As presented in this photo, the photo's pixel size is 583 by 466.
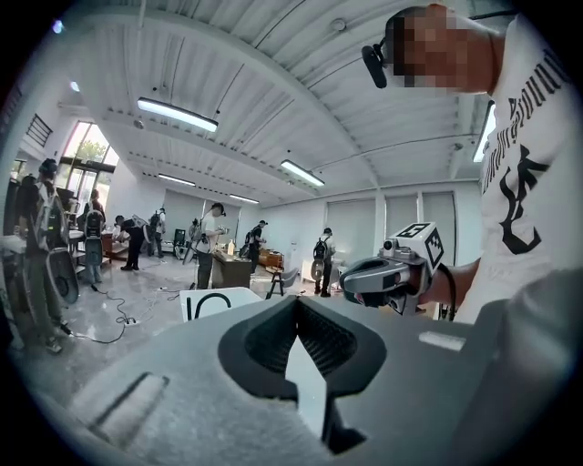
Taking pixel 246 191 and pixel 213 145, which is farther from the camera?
pixel 246 191

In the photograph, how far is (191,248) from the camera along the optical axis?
2.02m

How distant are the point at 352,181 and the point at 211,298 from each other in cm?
379.1

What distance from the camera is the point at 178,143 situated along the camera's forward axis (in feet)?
7.11

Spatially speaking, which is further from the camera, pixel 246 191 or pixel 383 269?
pixel 246 191

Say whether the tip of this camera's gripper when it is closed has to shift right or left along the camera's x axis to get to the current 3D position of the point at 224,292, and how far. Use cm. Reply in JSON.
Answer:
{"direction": "left", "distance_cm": 75.0}

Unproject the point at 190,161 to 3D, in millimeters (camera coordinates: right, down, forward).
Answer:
(-2767, -1875, 2986)

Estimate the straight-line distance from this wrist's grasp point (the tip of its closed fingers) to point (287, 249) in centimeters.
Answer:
505.5

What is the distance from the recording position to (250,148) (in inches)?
98.90

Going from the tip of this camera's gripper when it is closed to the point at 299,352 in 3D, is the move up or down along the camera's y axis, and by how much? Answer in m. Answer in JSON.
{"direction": "down", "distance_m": 0.679}

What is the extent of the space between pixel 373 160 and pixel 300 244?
3.36 meters

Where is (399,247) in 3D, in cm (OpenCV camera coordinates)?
(19.6, 3.0, 21.7)

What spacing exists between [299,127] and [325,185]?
224.2cm

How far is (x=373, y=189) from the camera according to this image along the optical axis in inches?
131.18

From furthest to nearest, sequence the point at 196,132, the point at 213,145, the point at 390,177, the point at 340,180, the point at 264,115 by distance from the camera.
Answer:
1. the point at 340,180
2. the point at 390,177
3. the point at 213,145
4. the point at 196,132
5. the point at 264,115

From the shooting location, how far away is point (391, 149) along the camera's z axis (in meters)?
1.90

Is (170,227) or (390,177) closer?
(390,177)

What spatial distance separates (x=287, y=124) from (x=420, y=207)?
328.9 cm

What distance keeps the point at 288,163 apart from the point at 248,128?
0.92m

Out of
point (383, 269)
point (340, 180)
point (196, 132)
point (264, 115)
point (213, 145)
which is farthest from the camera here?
point (340, 180)

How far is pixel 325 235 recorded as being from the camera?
3.40 metres

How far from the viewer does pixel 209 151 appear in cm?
225.4

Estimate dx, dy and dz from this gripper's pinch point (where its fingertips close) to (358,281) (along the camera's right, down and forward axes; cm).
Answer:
(8.8, 2.2, 7.5)

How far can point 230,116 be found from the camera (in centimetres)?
164.9

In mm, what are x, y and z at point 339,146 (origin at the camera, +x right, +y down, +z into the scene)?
(808, -1494, 2136)

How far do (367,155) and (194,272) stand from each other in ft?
15.82

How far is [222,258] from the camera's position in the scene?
2159mm
